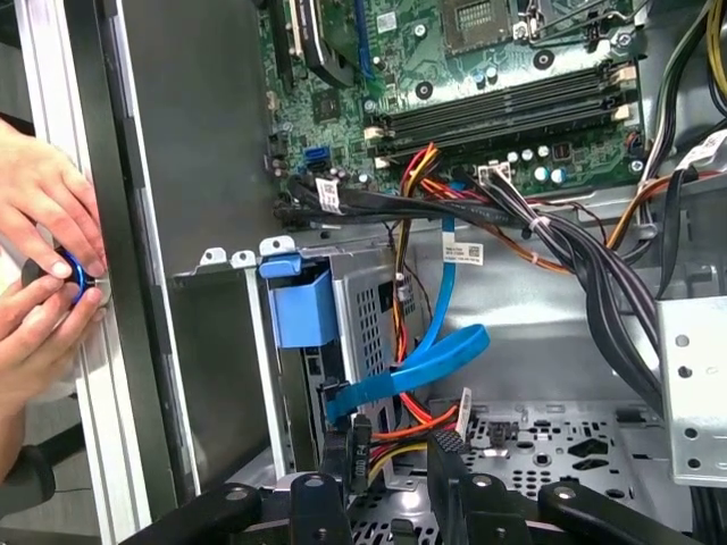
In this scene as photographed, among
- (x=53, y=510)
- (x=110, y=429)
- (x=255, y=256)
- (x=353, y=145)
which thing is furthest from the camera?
(x=53, y=510)

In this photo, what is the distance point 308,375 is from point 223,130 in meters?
0.175

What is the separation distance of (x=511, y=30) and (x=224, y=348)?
0.262 m

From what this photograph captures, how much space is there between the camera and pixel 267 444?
292mm

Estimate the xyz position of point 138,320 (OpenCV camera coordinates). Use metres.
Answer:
(-0.100, 0.019, 0.202)

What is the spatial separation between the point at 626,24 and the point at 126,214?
28.7 cm

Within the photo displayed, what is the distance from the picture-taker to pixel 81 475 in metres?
1.595

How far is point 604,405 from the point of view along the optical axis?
295 millimetres

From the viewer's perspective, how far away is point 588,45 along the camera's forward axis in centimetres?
26.3

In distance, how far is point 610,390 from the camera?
29.4 cm

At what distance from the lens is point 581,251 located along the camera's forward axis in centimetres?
21.6

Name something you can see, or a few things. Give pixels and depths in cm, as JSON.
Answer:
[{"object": "person", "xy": [46, 199], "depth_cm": 39.9}]

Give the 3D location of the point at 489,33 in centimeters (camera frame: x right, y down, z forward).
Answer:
(8.1, -15.4, 28.2)

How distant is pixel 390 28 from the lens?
0.305 meters

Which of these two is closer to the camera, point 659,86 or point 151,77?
point 151,77

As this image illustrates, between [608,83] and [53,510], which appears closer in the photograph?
[608,83]

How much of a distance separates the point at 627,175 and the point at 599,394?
0.467 feet

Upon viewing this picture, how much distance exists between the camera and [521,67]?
278mm
